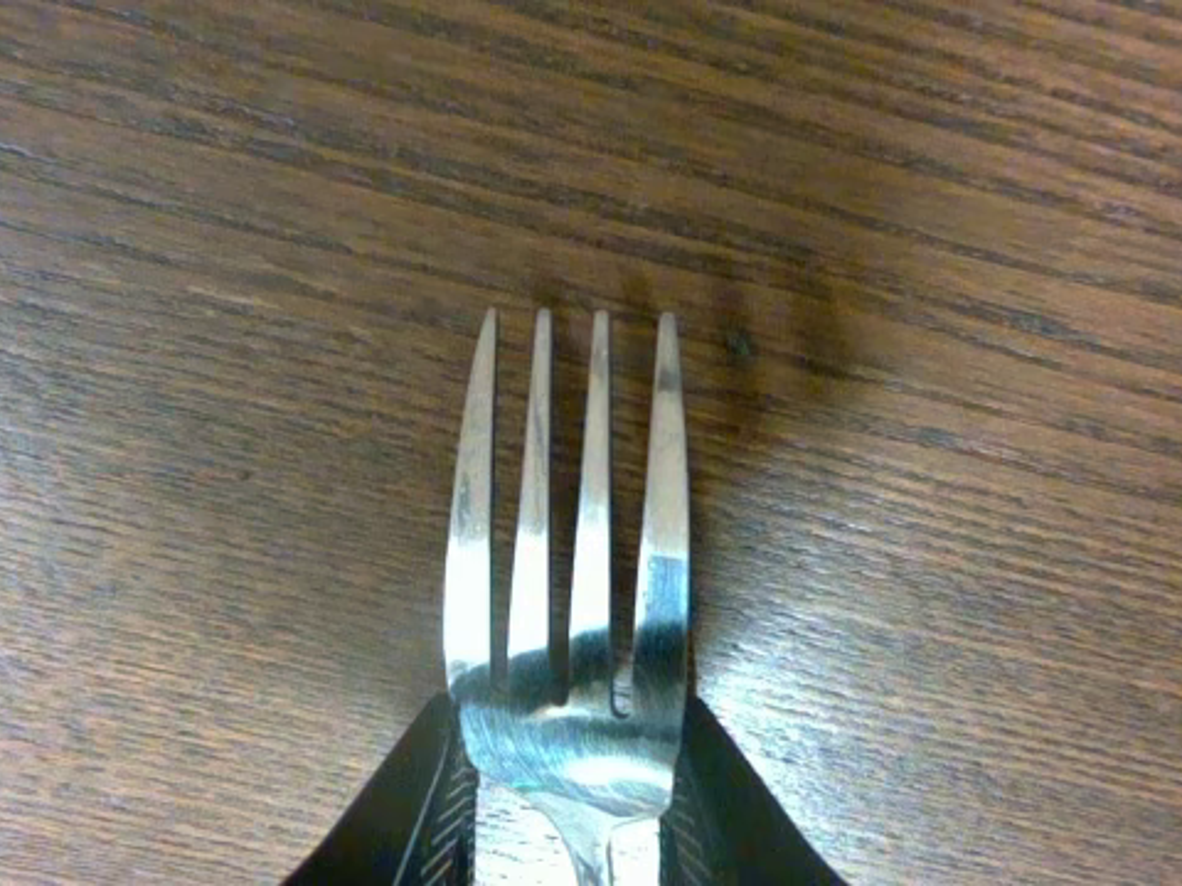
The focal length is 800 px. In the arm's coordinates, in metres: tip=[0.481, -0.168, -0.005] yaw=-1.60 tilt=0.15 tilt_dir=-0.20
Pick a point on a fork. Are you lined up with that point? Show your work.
Fork: pixel (582, 754)
Spot straight below the gripper: (560, 733)
Offset right in the image ≈ 0.003 m
Offset up in the image ≈ -0.001 m
Image right, in the arm's axes = (cos(yaw), sin(yaw)) = (cos(-1.60), sin(-1.60)) = (-0.029, -1.000)
Image up, in the arm's axes = (-sin(yaw), cos(yaw)) = (1.000, -0.029)
Move = offset right × image right + offset up × image up = 0.003 × (-0.029, -1.000) + (-0.001) × (1.000, -0.029) = (-0.001, -0.003) m
New position = tip + move = (0.481, -0.168) + (-0.001, -0.003) = (0.480, -0.171) m
Distance to move = √((-0.001)² + (-0.003)²) = 0.003 m
Lined up (within 0.02 m)? 0.003 < 0.02, so yes
